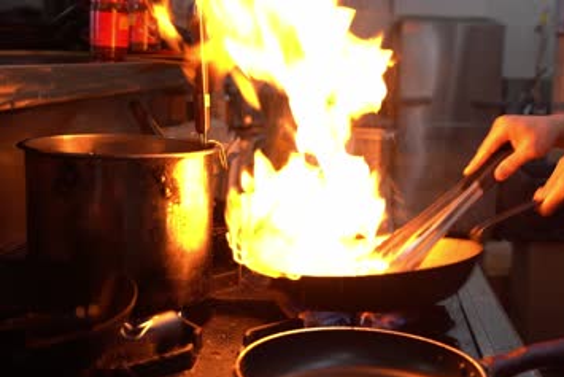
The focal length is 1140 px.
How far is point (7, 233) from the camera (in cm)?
148.1
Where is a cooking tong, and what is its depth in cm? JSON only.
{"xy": [444, 217], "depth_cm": 141.0}
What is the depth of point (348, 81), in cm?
187.7
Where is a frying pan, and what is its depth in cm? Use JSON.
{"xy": [396, 285], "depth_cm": 126.8}
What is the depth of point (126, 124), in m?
1.797
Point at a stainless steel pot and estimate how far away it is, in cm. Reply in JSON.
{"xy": [124, 212], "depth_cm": 125.3}
